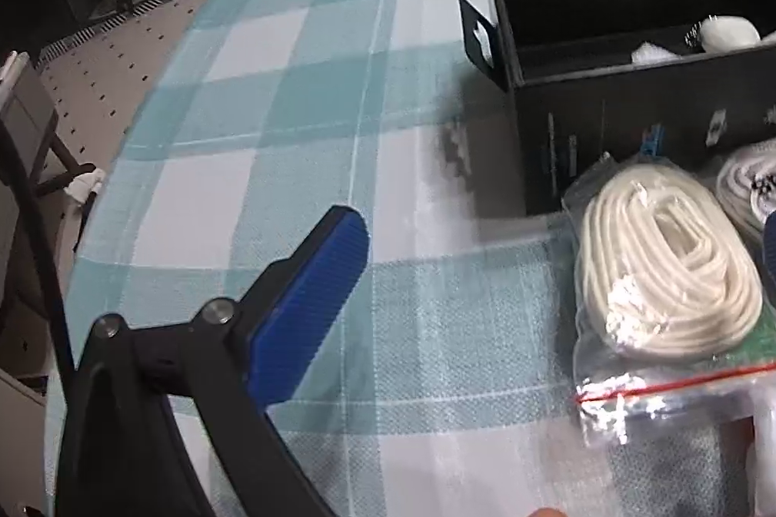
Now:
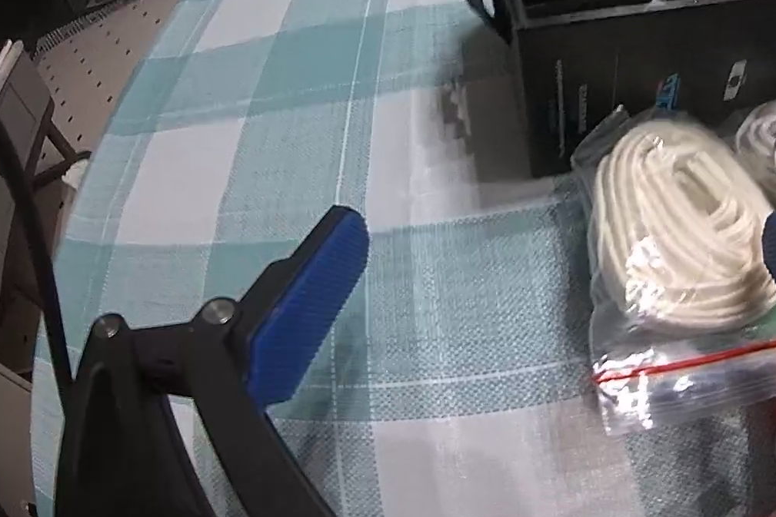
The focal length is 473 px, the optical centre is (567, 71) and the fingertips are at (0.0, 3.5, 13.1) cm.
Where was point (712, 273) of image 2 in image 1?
[685, 308]
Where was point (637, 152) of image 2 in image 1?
[621, 197]
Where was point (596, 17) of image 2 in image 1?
[585, 75]
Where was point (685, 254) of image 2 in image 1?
[661, 291]
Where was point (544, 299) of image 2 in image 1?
[536, 326]
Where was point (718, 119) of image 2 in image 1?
[700, 163]
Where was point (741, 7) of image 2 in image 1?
[722, 61]
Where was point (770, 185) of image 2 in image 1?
[745, 225]
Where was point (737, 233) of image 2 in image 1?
[711, 272]
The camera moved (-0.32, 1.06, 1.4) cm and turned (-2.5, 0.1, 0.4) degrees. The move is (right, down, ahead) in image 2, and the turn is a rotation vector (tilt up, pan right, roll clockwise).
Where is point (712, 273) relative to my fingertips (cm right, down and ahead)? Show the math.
In image 1: (685, 308)
Lens distortion: large, but it mostly cancels out here
With the camera's turn undone = (685, 308) rotated by (2.5, -0.1, -0.4) degrees = (683, 282)
Shift in x = 683 - 712 = -29 px
Pixels from centre = 683 - 567 = 116 px
Depth = (focal length × move right - pixels from centre × move ahead) / shift = (473 × (-0.32) - 116 × 1.4) / (-29) = (-151.36 - 162.4) / (-29) = -313.76 / (-29) = 10.8 cm
Right of the camera ≈ 3.7 cm
Down from the camera ≈ 5.1 cm
Offset = (right, down, depth) - fingertips = (3.7, 5.1, 10.8) - (0.0, 3.5, 13.1) = (3.7, 1.6, -2.3) cm
If I closed now, would that point be between the fingertips? maybe
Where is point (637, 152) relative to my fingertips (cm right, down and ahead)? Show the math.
In image 1: (621, 197)
Lens distortion: too large to triangulate
Depth ≈ 15.0 cm
Right of the camera = (x - centre x) × depth / focal length = (637 - 567) × 15.0 / 473 = 2.2 cm
Down from the camera = (y - centre y) × depth / focal length = (152 - 71) × 15.0 / 473 = 2.6 cm
Offset = (right, down, depth) - fingertips = (2.2, 2.6, 15.0) - (0.0, 3.5, 13.1) = (2.2, -0.9, 1.9) cm
If I closed now, would that point be between the fingertips? no
